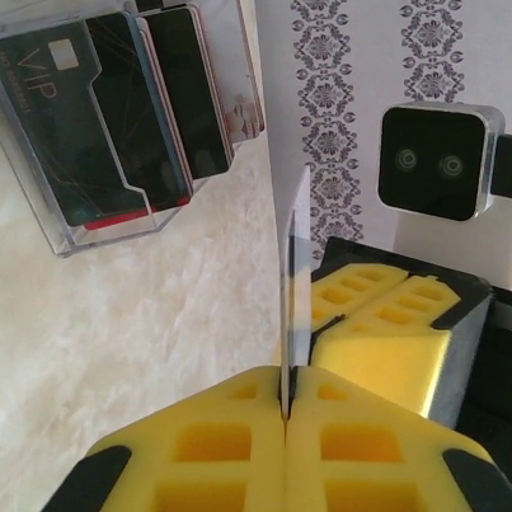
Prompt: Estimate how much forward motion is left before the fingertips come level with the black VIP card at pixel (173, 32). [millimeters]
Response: That'd be 174 mm.

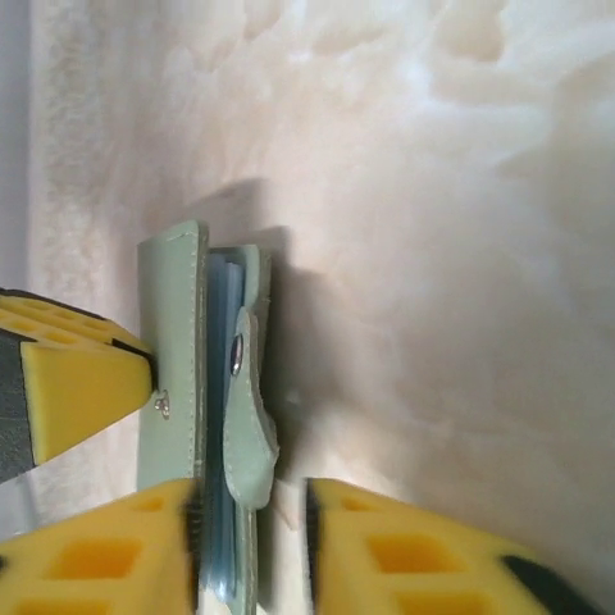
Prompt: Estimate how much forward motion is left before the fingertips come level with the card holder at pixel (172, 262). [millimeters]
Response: That'd be 71 mm.

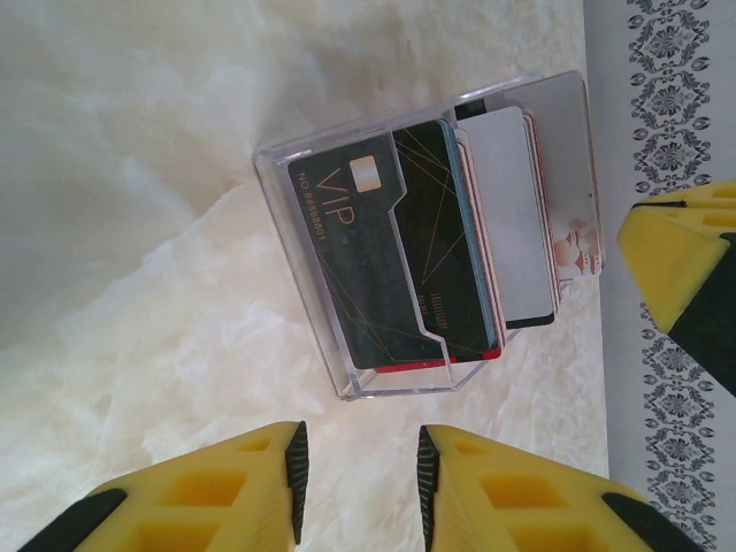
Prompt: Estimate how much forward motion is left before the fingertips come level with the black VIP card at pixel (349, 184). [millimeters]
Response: That'd be 84 mm.

